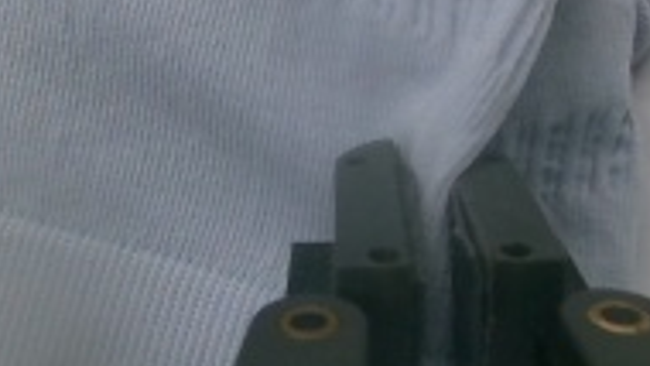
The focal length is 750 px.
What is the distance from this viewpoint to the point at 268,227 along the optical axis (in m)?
0.11

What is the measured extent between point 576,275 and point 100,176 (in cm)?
6.4

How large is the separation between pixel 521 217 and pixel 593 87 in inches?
2.35

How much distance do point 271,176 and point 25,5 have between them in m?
0.04

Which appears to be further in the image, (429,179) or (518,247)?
(429,179)

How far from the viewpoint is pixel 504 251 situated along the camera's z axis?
79 mm

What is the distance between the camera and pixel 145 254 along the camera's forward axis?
105mm

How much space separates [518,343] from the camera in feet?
0.25

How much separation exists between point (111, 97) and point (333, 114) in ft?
0.11

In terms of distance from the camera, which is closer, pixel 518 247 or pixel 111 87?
pixel 518 247

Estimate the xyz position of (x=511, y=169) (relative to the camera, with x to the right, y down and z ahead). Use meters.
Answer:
(0.025, -0.002, 0.097)

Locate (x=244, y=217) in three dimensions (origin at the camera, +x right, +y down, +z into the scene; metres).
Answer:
(-0.012, 0.005, 0.114)

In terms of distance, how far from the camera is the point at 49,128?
0.10 meters

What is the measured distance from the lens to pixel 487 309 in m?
0.08

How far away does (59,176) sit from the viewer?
0.331 ft

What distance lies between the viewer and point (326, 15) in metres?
0.12

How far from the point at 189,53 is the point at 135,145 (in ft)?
0.06

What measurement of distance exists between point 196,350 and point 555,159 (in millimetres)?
67

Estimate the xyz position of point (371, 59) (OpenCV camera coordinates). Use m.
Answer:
(0.008, -0.020, 0.121)

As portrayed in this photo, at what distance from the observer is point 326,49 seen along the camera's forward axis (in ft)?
0.40
